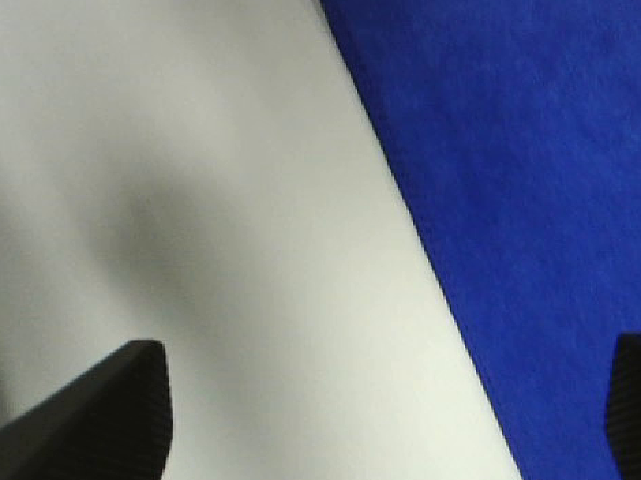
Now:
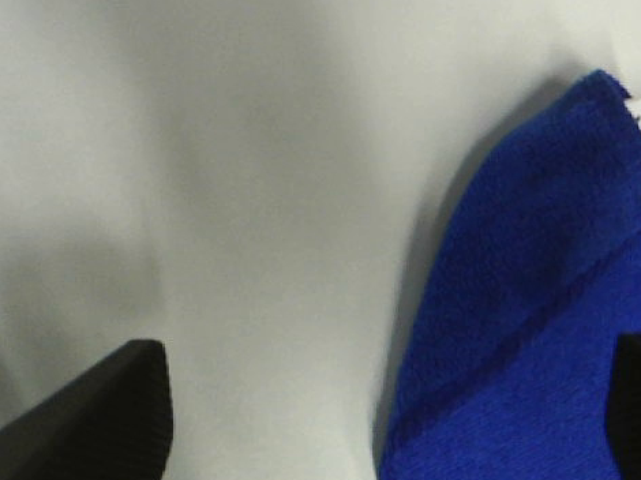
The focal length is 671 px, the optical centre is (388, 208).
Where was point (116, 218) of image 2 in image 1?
out of view
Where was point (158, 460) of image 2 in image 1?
on the gripper
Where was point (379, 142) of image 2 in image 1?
out of view
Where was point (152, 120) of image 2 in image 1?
out of view
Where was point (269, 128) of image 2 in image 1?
out of view
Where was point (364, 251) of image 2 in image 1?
out of view
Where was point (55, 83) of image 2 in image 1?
out of view
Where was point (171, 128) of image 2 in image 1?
out of view
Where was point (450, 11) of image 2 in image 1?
out of view
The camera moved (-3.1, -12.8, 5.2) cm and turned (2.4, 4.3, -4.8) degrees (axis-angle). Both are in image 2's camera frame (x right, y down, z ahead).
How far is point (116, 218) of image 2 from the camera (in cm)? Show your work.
Match in image 1: out of view, so can't triangulate
Depth ≈ 14.4 cm
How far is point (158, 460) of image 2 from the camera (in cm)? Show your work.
Match in image 1: it moves with the camera, so can't triangulate
Depth ≈ 11.3 cm
